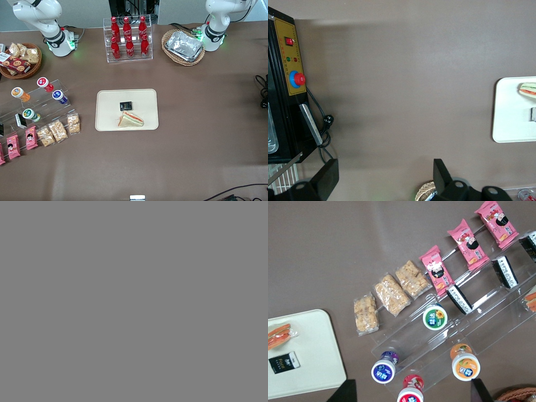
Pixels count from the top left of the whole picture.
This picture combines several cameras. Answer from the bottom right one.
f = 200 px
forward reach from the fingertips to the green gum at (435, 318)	28 centimeters
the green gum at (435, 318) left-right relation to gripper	right
